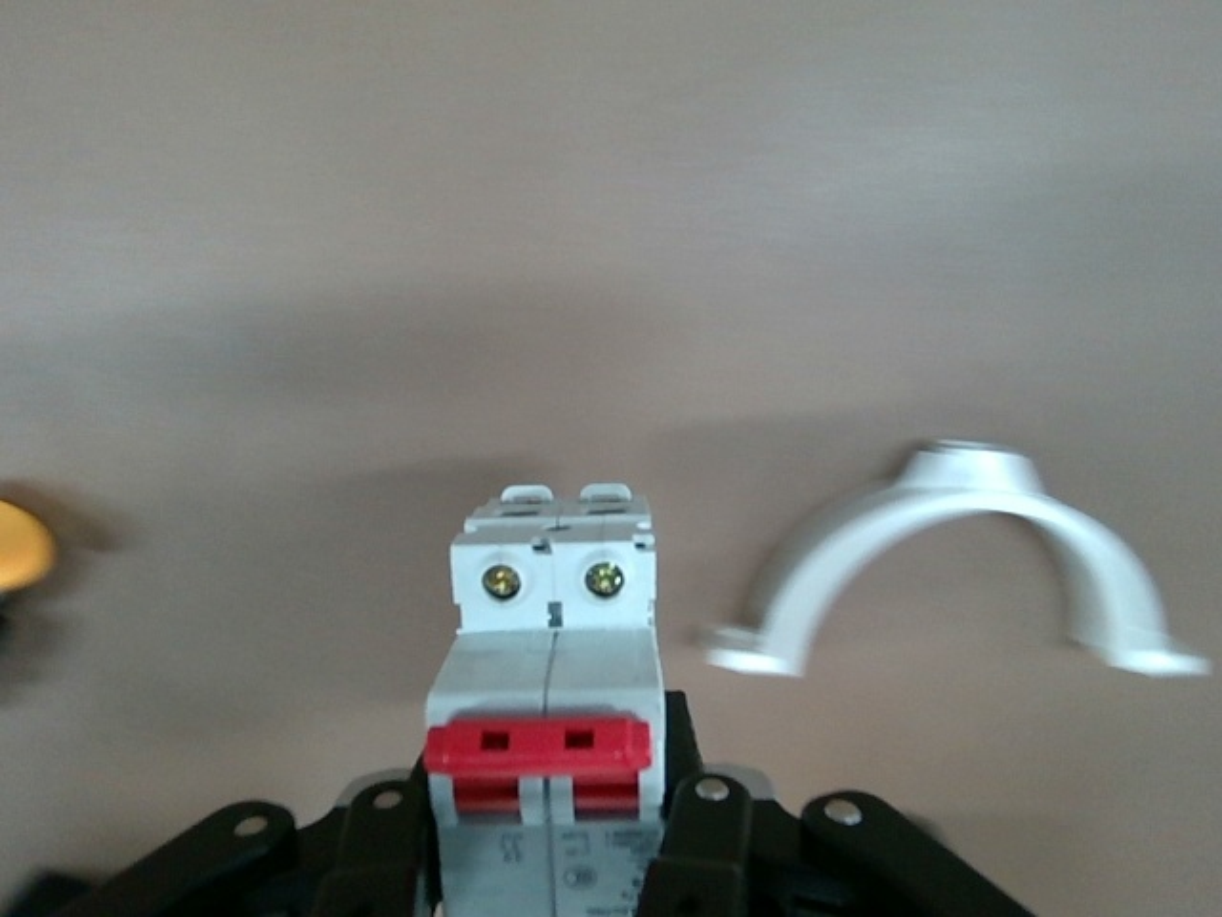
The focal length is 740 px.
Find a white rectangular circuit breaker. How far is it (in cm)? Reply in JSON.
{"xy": [554, 681], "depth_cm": 11.8}
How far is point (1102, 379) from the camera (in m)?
0.229
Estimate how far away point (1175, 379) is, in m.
0.230
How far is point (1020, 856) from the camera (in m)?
0.275
